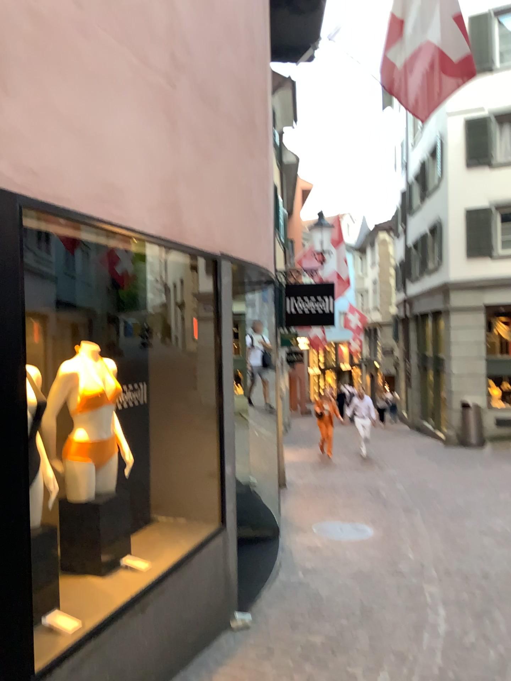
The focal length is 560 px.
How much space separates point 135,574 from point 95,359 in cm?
115

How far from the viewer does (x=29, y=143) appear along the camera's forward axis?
214 cm

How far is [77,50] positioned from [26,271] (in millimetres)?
1020

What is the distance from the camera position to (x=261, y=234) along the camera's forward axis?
447 cm

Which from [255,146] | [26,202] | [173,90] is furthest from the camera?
[255,146]

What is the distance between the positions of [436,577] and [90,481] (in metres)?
3.04

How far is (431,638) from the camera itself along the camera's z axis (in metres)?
3.49

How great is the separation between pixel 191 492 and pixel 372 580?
1.78 metres

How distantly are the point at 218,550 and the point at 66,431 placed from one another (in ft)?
4.11

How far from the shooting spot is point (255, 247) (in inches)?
171

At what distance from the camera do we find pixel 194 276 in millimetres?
3797

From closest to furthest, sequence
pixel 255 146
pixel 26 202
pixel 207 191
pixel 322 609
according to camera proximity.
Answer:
pixel 26 202, pixel 207 191, pixel 322 609, pixel 255 146

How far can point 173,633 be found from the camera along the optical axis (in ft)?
10.2

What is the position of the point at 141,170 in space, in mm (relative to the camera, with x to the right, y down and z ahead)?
(-581, -836, 2898)

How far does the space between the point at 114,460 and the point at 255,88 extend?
122 inches

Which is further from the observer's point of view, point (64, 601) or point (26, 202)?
point (64, 601)

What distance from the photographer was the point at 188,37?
3482 millimetres

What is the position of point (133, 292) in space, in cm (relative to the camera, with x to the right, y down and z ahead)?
(-83, -28, 387)

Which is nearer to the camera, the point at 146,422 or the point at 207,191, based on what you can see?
the point at 207,191

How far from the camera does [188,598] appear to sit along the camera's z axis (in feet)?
10.8

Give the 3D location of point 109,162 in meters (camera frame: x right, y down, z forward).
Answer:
(-0.68, -0.80, 2.64)

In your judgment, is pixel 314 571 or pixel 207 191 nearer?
pixel 207 191

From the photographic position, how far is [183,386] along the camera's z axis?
3818mm
